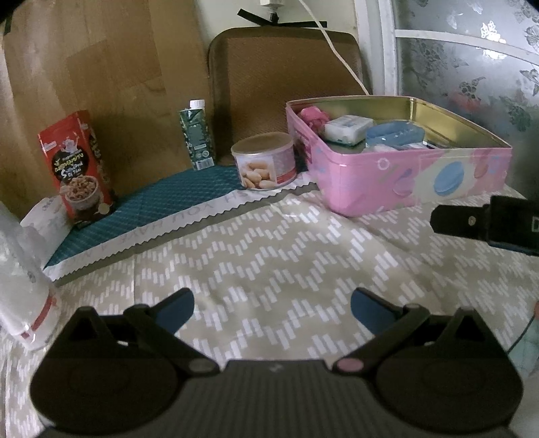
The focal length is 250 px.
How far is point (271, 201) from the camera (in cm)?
29.2
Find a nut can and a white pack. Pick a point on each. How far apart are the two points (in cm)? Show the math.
Nut can: pixel (266, 162), depth ≈ 29.7 cm
White pack: pixel (347, 128), depth ≈ 37.9 cm
Difference in the image plane ≈ 15.6 cm
Depth difference = 37.9 − 29.7 = 8.2 cm
Total distance = √(difference in the image plane² + depth difference²) = √(15.6² + 8.2²) = 17.6 cm
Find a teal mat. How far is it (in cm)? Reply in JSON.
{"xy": [152, 206], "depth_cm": 33.9}
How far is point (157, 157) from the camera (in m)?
0.445
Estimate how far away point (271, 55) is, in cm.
40.8
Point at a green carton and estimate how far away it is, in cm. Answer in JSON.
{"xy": [199, 135], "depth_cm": 40.2}
